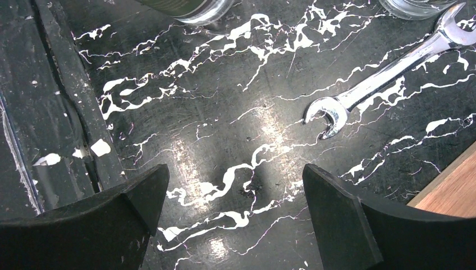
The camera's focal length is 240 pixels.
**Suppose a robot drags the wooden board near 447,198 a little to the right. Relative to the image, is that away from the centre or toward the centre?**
Away from the centre

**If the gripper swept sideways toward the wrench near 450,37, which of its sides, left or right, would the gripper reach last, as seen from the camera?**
Right

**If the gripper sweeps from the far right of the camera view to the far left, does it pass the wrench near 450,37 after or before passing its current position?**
Before

